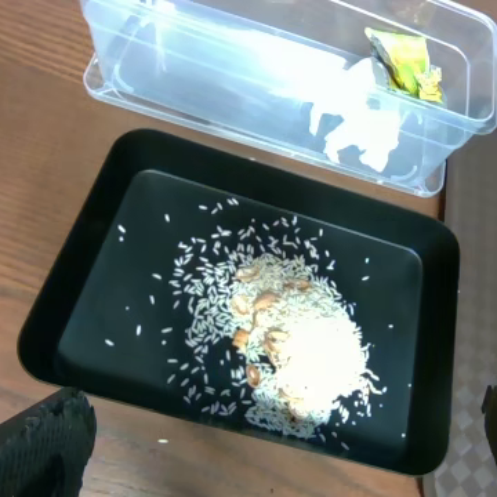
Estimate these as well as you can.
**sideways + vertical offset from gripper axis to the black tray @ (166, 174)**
0.095 metres left, 0.032 metres down

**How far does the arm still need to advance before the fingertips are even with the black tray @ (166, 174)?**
0.278 metres

